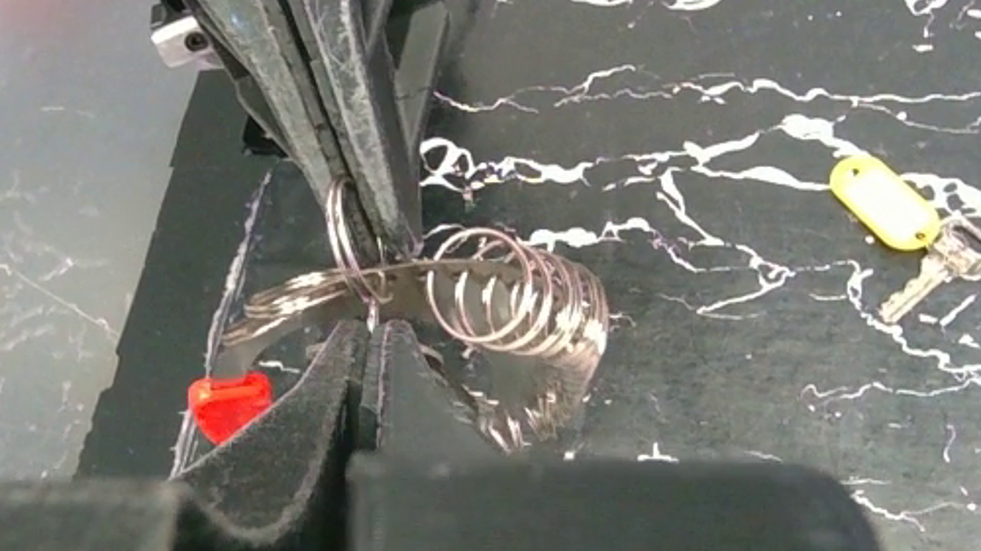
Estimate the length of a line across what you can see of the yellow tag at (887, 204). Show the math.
Real span ≈ 4.7 cm
Opposite edges: (841, 163), (930, 243)
Span in pixels = √((930 - 841)² + (243 - 163)²) = 120 px
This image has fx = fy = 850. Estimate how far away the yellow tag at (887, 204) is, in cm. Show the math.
Depth = focal length · real span / span in pixels = 850 · 4.7 / 120 = 33.3 cm
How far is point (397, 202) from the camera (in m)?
0.151
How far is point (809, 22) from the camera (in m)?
0.395
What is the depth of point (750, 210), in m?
0.363
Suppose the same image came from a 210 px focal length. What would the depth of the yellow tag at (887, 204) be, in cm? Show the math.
Depth = focal length · real span / span in pixels = 210 · 4.7 / 120 = 8.2 cm
